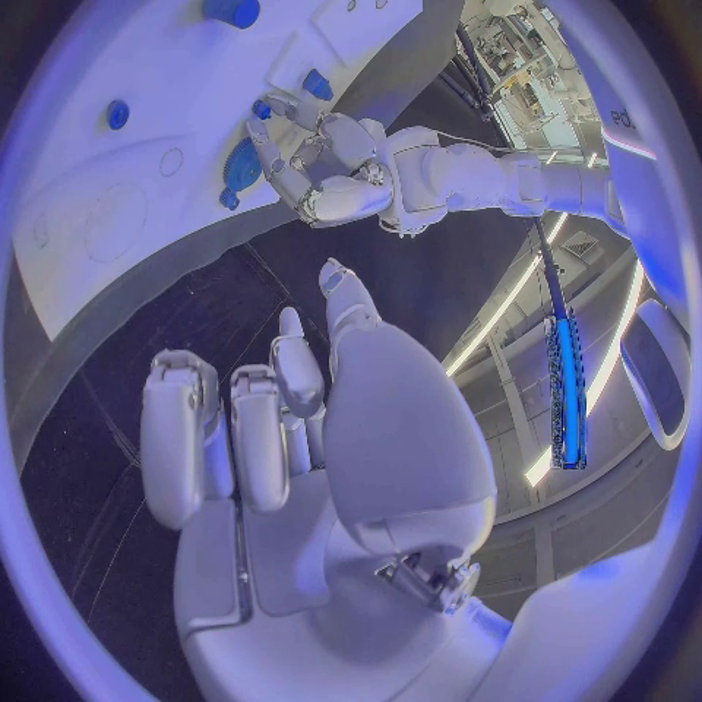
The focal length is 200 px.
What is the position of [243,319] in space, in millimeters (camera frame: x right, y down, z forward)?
(-436, -106, 785)

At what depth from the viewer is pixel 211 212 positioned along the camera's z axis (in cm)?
20.0

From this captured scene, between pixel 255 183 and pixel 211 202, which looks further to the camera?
pixel 255 183

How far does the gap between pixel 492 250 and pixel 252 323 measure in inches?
52.70

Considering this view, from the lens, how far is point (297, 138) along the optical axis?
0.233 metres

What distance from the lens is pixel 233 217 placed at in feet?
0.833

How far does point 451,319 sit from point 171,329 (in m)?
1.441

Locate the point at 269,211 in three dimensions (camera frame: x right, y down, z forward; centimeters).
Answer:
(-15.3, -22.9, 35.0)

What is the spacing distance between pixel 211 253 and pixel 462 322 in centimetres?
136.6

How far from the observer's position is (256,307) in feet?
2.813

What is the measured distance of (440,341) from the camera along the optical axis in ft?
4.133

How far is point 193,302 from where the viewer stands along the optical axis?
0.609 meters

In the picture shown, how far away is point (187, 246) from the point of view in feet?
0.655

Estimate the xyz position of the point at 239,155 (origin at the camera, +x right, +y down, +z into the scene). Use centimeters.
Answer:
(-11.6, -17.3, 15.9)

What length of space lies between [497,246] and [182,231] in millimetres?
1382

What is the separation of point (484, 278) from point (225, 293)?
4.637 feet

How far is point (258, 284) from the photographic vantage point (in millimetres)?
892

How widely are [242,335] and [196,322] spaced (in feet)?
0.643

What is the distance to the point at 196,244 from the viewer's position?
0.707 feet
